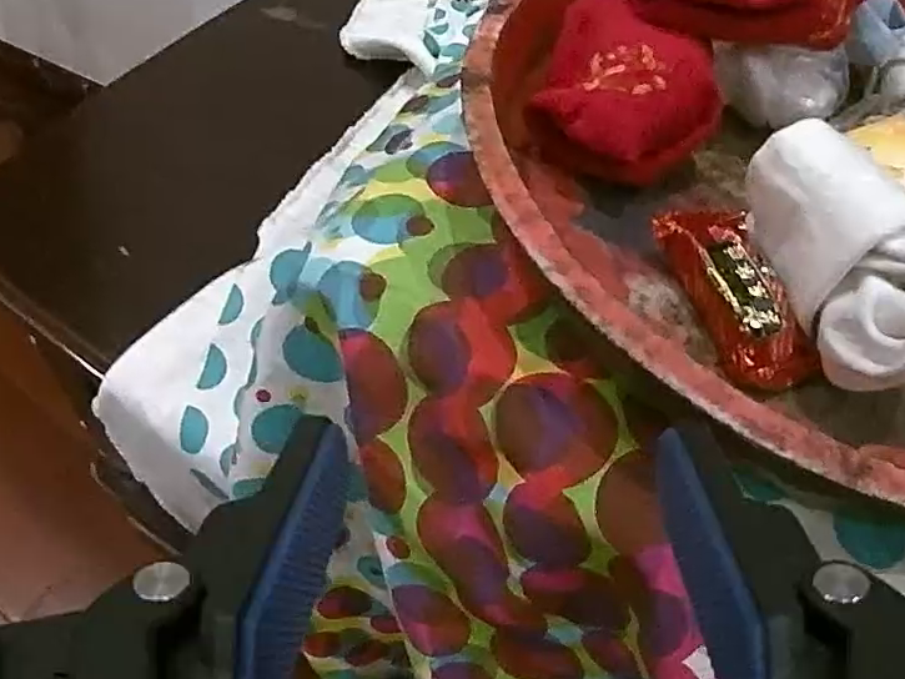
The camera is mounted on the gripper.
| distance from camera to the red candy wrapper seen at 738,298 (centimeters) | 21 |
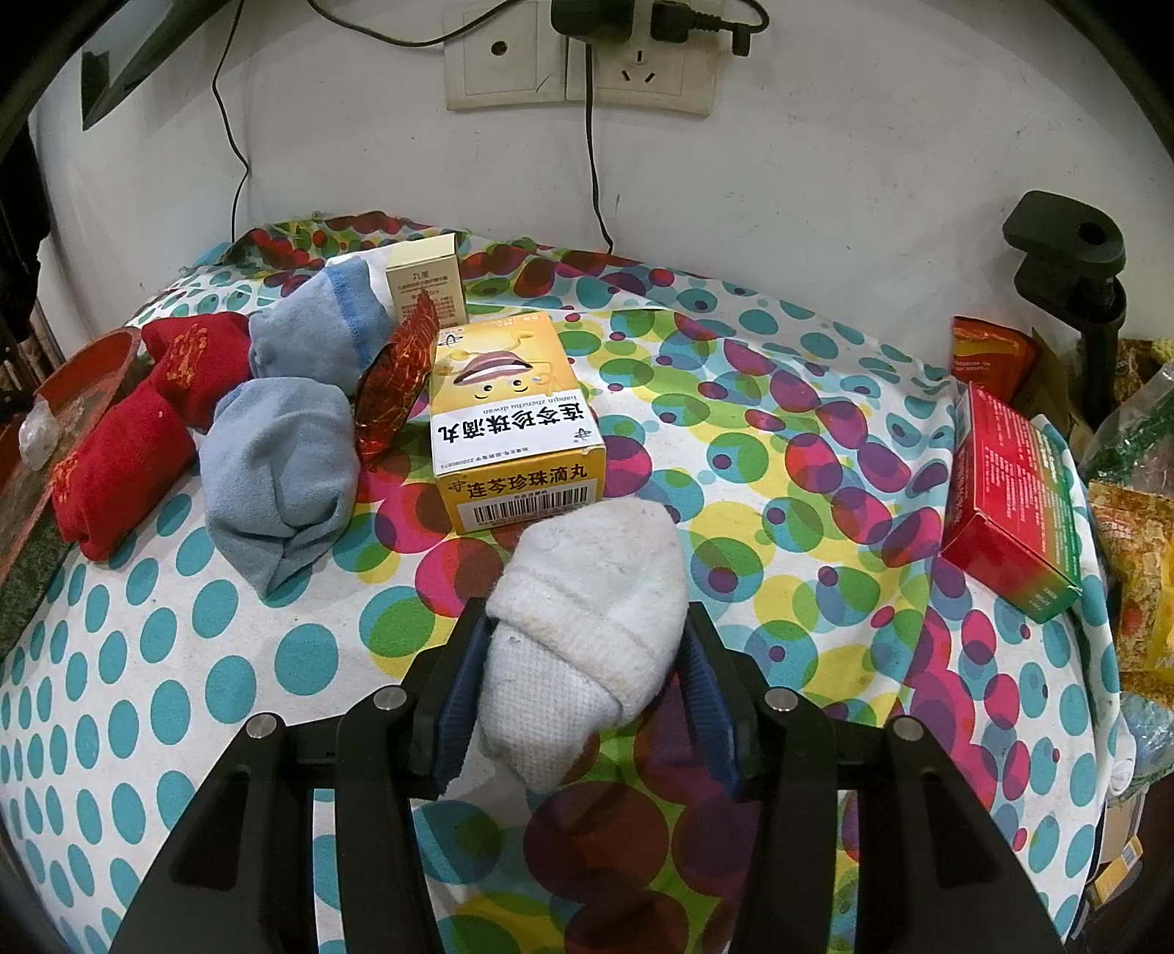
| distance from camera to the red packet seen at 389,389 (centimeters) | 14 |
